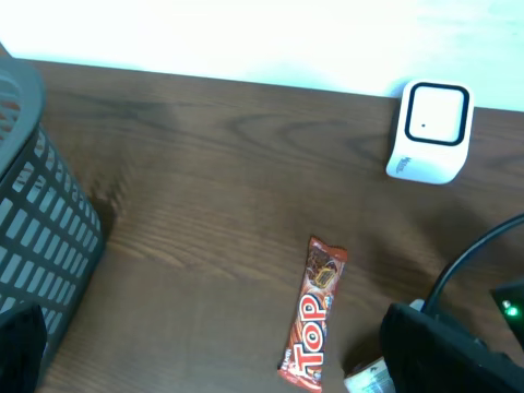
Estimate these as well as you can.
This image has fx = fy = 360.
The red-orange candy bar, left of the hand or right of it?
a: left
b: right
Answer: b: right
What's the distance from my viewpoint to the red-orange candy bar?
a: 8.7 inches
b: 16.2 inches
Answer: b: 16.2 inches
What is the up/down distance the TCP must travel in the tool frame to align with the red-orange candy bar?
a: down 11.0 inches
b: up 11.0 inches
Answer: a: down 11.0 inches
